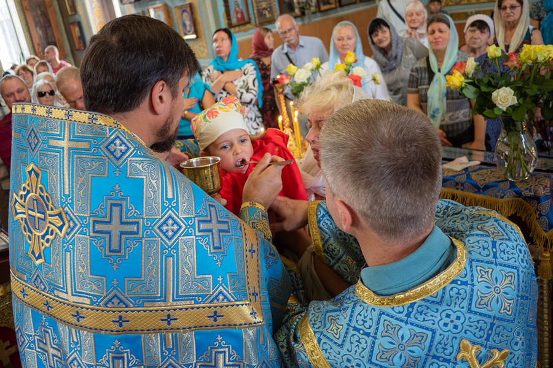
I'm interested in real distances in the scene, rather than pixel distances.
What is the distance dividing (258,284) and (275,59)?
17.9ft

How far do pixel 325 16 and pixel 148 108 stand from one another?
6.64 metres

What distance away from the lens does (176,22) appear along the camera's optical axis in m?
8.87

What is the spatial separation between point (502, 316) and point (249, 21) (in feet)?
25.6

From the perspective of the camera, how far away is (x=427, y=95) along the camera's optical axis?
4.76 metres

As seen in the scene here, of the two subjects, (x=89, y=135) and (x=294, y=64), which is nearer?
(x=89, y=135)

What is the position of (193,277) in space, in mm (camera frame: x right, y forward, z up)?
(-210, 1244, -238)

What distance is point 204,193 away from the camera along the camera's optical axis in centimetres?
129

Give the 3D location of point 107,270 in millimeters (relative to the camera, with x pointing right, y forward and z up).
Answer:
(-424, 1230, -217)

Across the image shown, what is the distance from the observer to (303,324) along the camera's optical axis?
128 cm

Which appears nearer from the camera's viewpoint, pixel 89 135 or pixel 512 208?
pixel 89 135

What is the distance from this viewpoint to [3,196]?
147 inches

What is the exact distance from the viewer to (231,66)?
610cm

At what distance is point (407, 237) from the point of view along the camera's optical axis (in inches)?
46.2

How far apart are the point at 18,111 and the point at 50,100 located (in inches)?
190

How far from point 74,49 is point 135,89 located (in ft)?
26.7

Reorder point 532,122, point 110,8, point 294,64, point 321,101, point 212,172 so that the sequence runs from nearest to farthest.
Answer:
point 212,172 → point 321,101 → point 532,122 → point 294,64 → point 110,8

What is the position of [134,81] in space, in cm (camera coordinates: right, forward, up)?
(-40, 137, 29)

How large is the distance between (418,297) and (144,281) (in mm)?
674

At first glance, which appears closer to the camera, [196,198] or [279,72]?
[196,198]

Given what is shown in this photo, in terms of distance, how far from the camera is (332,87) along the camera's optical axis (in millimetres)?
2430

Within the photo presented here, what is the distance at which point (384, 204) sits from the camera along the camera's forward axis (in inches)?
44.1

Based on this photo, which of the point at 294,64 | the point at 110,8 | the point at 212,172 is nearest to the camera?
the point at 212,172
